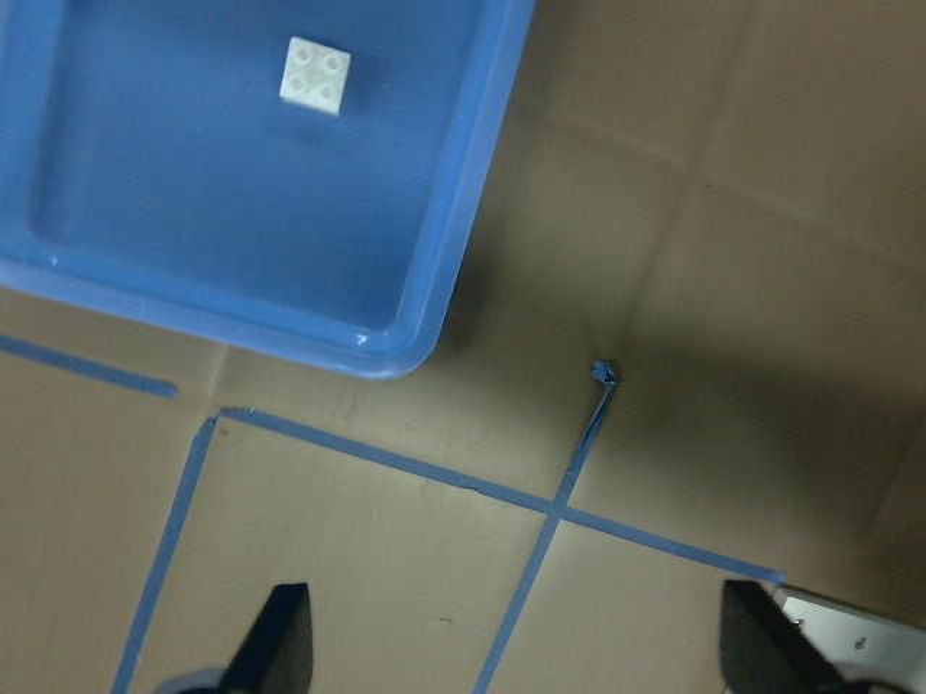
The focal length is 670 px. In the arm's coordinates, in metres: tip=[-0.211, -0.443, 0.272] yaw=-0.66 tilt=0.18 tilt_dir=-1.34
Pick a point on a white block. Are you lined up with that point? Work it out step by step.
White block: pixel (316, 68)
Spot straight below the gripper: (430, 356)
Error right in the picture ≈ -0.059 m
Error up in the picture ≈ 0.164 m
Picture right, in the arm's axes = (cos(yaw), sin(yaw)) = (cos(-0.66), sin(-0.66)) = (0.790, -0.613)
Picture up, in the arm's axes = (-sin(yaw), cos(yaw)) = (0.613, 0.790)
Move = error right * picture right + error up * picture up = -0.059 * (0.790, -0.613) + 0.164 * (0.613, 0.790) = (0.054, 0.166) m
Goal = tip + move = (-0.211, -0.443) + (0.054, 0.166) = (-0.157, -0.277) m
Length of the move = sqrt(0.054^2 + 0.166^2) = 0.175 m
Lined up (within 0.02 m)? 0.175 >= 0.02, so no
